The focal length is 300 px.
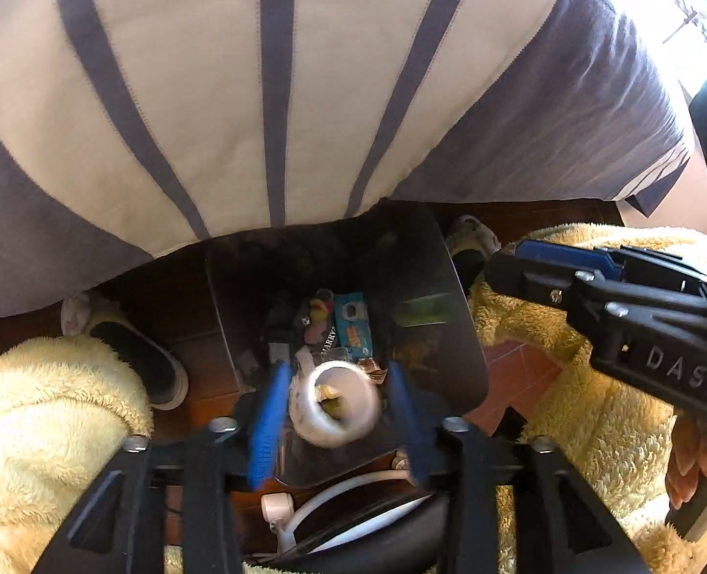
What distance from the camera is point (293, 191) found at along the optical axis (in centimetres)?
16.6

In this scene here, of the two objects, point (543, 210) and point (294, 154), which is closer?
point (294, 154)

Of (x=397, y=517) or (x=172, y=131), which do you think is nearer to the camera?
(x=172, y=131)

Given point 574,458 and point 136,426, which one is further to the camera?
point 136,426

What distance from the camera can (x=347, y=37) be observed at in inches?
2.87

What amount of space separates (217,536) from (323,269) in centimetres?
38.6

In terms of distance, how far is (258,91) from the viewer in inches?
3.37

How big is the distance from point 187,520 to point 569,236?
1.308 ft

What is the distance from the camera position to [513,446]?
0.222 feet

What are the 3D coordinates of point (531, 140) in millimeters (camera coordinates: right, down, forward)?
(120, -98, 160)

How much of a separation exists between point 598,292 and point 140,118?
157 mm

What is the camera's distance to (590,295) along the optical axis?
0.073m

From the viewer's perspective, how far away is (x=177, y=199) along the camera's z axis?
5.13 inches

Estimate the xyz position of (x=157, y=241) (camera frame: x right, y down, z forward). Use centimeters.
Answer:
(-12.6, -3.0, 16.3)

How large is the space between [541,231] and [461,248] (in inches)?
5.75

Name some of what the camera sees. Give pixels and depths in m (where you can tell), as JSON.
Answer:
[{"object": "blurred white ring", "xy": [336, 403]}, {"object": "dark bin", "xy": [431, 290], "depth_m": 0.282}, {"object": "striped blanket", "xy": [262, 99], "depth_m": 0.091}]

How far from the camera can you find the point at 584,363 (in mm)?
218

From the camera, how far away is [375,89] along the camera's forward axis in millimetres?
102
